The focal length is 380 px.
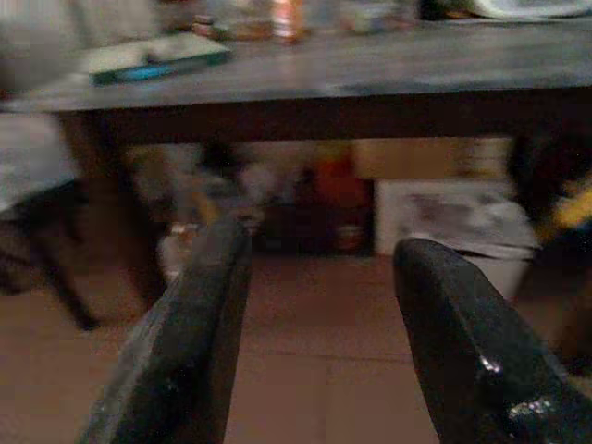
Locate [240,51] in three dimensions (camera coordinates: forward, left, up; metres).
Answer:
(0.769, 0.120, 0.354)

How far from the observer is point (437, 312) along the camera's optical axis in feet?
0.247

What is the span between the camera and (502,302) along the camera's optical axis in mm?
69

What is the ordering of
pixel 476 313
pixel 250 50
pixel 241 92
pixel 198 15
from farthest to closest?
pixel 198 15
pixel 250 50
pixel 241 92
pixel 476 313

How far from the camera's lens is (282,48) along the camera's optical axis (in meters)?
0.752

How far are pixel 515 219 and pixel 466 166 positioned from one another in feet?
0.720

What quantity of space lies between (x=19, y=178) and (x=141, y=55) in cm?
49.2

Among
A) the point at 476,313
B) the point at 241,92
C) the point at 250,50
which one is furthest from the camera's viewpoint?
the point at 250,50

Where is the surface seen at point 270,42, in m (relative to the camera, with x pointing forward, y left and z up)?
(0.823, 0.063, 0.399)

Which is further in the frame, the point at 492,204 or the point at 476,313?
the point at 492,204

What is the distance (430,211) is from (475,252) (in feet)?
0.511

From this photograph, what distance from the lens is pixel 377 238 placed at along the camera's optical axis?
3.969 ft

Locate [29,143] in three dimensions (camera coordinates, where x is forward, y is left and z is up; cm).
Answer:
(90.5, 66.1, 19.2)

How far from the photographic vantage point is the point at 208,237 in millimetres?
87

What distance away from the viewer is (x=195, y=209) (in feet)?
3.661

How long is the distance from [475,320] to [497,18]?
93.6 cm

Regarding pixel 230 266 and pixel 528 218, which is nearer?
pixel 230 266

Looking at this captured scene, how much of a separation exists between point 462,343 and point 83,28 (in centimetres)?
135.9

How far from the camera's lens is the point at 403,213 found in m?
0.997

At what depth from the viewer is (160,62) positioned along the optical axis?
25.43 inches

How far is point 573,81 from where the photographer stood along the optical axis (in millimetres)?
469

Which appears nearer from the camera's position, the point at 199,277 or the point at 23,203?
the point at 199,277

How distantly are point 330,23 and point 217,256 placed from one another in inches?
37.90
